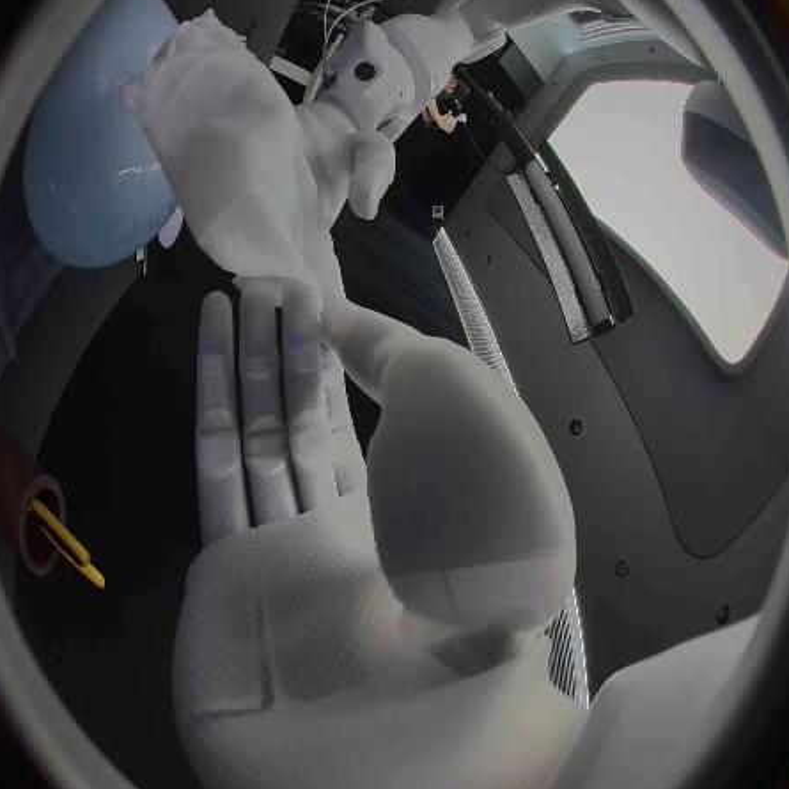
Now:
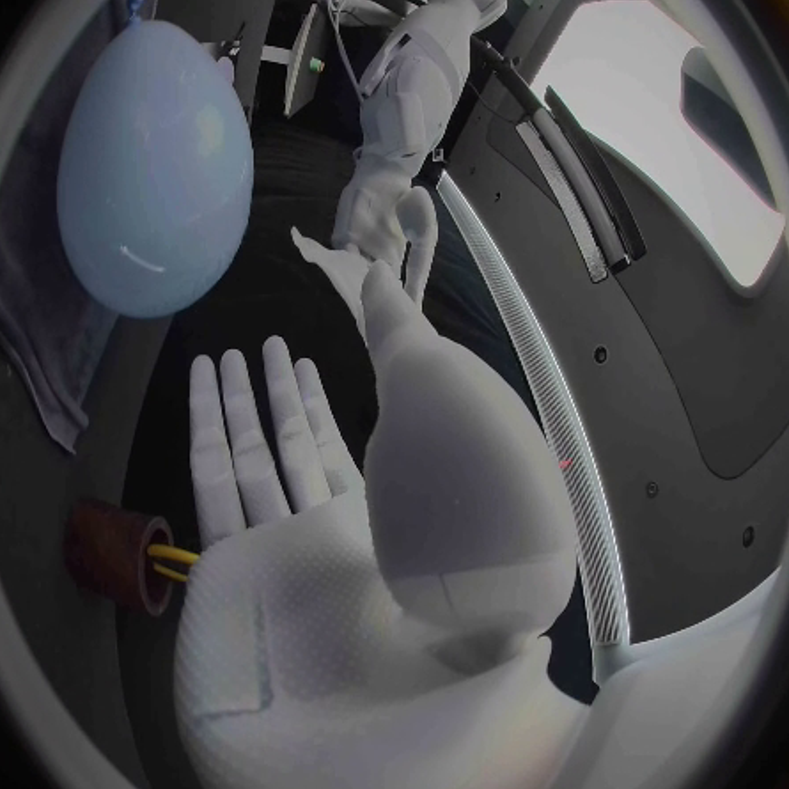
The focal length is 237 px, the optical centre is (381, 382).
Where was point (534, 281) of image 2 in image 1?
[516, 348]
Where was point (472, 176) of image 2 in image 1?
[468, 237]
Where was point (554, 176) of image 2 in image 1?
[540, 230]
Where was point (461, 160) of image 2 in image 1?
[459, 220]
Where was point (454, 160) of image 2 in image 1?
[453, 219]
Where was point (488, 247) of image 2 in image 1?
[474, 309]
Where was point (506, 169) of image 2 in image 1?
[500, 235]
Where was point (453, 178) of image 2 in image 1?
[449, 236]
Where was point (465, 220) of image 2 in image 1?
[456, 281]
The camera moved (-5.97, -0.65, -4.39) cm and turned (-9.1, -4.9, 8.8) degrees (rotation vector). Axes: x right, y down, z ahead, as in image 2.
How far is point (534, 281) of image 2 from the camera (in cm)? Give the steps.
In image 1: (516, 348)
Lens distortion: too large to triangulate
Depth by eye ≈ 141.5 cm
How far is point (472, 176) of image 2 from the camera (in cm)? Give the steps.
In image 1: (468, 237)
Lens distortion: too large to triangulate
Depth by eye ≈ 191.5 cm
